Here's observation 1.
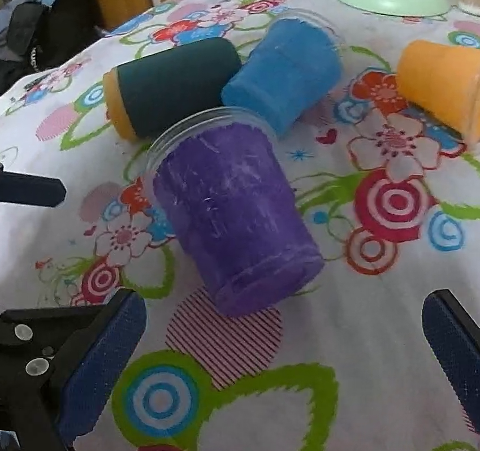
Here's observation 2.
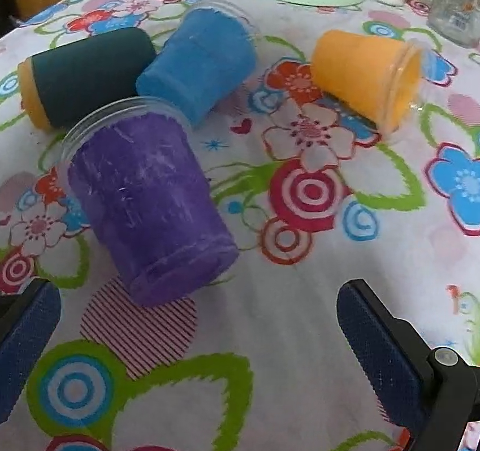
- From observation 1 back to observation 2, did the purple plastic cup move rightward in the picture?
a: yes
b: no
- b
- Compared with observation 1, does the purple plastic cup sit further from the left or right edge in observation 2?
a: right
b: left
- a
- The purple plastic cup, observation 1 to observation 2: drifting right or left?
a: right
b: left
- b
